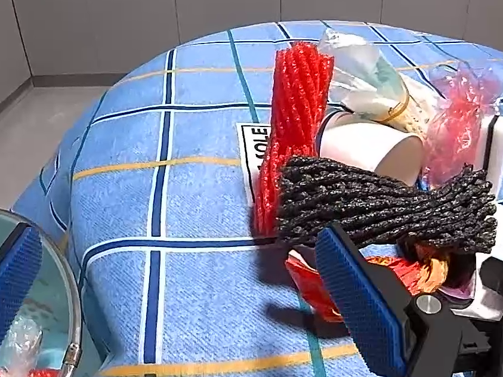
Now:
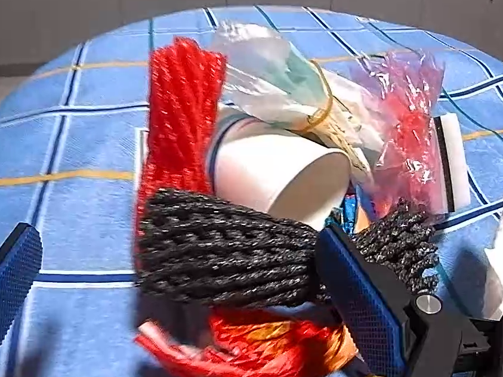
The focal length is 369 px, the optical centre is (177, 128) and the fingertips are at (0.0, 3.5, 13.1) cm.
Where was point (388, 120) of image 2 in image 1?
[449, 114]
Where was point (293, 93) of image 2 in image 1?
[380, 90]
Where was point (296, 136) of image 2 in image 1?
[381, 125]
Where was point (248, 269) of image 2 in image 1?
[366, 210]
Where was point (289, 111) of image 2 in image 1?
[376, 104]
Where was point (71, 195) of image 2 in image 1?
[188, 177]
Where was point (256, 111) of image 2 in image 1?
[352, 104]
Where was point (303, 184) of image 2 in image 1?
[389, 160]
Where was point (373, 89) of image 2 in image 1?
[438, 89]
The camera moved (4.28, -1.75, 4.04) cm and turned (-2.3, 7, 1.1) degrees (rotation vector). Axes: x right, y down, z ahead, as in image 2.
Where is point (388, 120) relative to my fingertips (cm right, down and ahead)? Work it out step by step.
In image 1: (449, 114)
Lens distortion: too large to triangulate
Depth ≈ 18.1 cm
Right of the camera ≈ 11.7 cm
Down from the camera ≈ -0.5 cm
From the fingertips = (right, down, depth) − fingertips = (11.7, -0.5, 18.1) − (0.0, 3.5, 13.1) = (11.7, -4.0, 5.0) cm
Would closing now pinch that exact spot? no
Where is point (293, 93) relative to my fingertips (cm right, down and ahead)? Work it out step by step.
In image 1: (380, 90)
Lens distortion: too large to triangulate
Depth ≈ 17.5 cm
Right of the camera ≈ 5.7 cm
Down from the camera ≈ -1.7 cm
From the fingertips = (right, down, depth) − fingertips = (5.7, -1.7, 17.5) − (0.0, 3.5, 13.1) = (5.7, -5.2, 4.4) cm
Would closing now pinch that exact spot? no
